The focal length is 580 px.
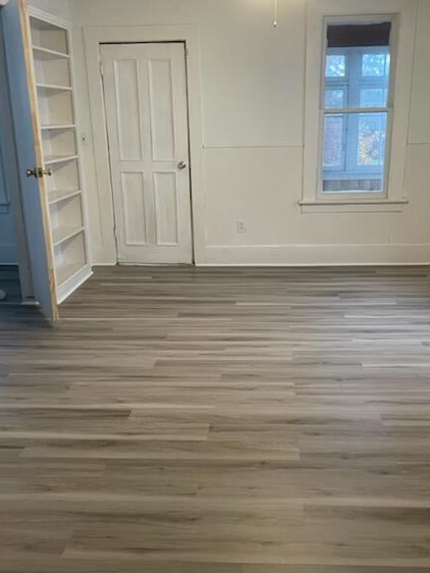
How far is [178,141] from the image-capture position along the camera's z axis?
5514mm

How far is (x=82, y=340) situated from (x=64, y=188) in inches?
76.8

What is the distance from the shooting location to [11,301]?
15.8ft

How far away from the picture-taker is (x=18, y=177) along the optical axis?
4.45m

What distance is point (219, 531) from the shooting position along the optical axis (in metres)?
2.09

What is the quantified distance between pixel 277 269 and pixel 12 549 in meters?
3.95

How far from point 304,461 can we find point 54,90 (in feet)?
13.5

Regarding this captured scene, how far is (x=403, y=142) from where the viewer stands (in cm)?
533

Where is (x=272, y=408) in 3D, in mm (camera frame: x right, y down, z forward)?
(295, 627, 2945)

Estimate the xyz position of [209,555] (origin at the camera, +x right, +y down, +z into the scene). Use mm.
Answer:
(-18, 928, 1972)

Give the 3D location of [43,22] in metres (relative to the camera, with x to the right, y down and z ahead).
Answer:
(-1.40, -2.16, 4.81)

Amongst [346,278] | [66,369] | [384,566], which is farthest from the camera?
[346,278]

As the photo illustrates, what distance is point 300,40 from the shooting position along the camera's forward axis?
5.18 m

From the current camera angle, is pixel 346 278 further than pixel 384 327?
Yes

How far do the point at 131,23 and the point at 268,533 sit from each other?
464cm

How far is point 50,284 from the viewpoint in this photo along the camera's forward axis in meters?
4.17

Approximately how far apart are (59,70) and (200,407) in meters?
3.63

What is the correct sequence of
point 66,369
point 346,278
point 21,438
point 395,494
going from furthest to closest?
point 346,278 → point 66,369 → point 21,438 → point 395,494

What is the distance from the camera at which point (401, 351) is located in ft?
11.8

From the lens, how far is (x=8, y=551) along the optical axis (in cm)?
202

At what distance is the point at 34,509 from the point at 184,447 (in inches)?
27.3

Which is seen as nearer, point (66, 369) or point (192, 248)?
point (66, 369)

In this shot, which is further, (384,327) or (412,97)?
(412,97)
